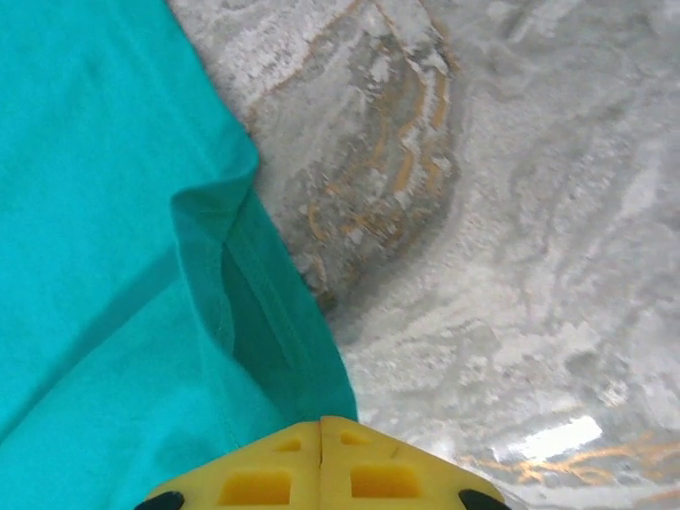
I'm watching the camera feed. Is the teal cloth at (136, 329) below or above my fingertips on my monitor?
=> In the image, the teal cloth at (136, 329) is above the fingertips.
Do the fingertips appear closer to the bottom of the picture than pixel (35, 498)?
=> No.
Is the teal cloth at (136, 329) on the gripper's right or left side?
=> Easy: left.
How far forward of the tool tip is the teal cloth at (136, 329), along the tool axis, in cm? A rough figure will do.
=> I'd say 8 centimeters.
